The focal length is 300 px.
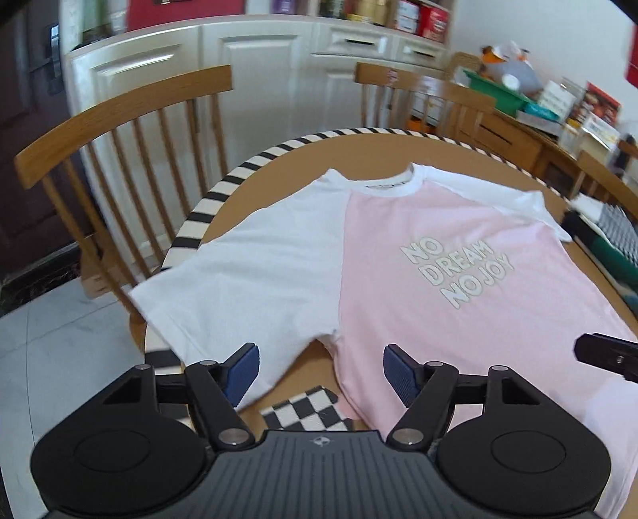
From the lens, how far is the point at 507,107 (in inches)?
33.41

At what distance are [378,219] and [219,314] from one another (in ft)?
0.747

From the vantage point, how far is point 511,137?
88.7cm

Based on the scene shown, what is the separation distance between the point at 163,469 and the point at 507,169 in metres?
0.823

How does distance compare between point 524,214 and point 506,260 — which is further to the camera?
point 524,214

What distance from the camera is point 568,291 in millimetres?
339

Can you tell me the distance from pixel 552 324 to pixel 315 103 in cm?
121.5

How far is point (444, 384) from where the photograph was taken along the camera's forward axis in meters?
0.084

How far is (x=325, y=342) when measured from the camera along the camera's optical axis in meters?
0.251

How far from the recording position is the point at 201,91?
1.679ft

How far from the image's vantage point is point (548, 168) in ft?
2.768

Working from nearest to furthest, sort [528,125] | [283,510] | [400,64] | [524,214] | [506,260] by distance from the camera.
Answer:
[283,510]
[506,260]
[524,214]
[528,125]
[400,64]

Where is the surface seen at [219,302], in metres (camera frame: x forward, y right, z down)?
(0.269, -0.094, 0.023)

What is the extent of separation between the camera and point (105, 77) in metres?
0.597

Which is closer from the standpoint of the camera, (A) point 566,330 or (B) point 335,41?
(A) point 566,330

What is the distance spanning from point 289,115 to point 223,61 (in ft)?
1.266

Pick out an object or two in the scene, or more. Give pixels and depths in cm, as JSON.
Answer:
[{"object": "round bench", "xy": [470, 149], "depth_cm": 64.6}]

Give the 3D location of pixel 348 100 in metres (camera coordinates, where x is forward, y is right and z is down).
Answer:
(1.204, 0.131, -0.824)
